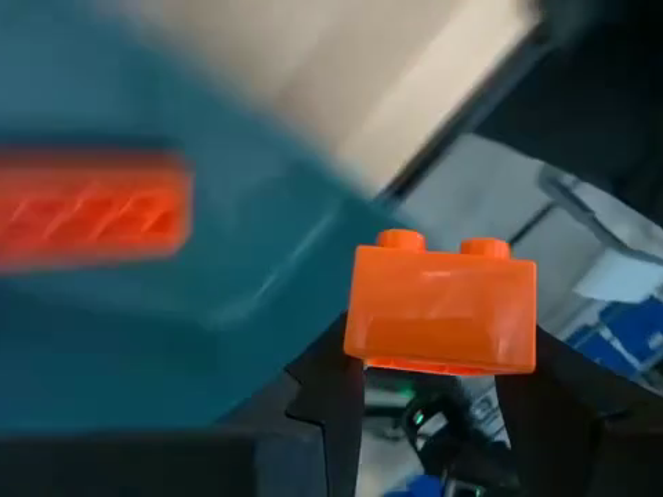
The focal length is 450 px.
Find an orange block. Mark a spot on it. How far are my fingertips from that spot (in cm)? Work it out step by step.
Where the fingertips would meet: at (429, 331), depth ≈ 11.0 cm
Orange block: at (444, 305), depth ≈ 7.4 cm
Forward = object depth − fingertip depth = 7.4 − 11.0 = -3.6 cm
Right of the fingertips ≈ -0.1 cm
Down from the fingertips ≈ -1.0 cm
Distance = √(forward² + right² + down²) = √((-3.6)² + (-0.1)² + (-1.0)²) = 3.7 cm
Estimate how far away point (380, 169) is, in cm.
27.1
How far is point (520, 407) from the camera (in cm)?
8.2
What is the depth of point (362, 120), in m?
0.241
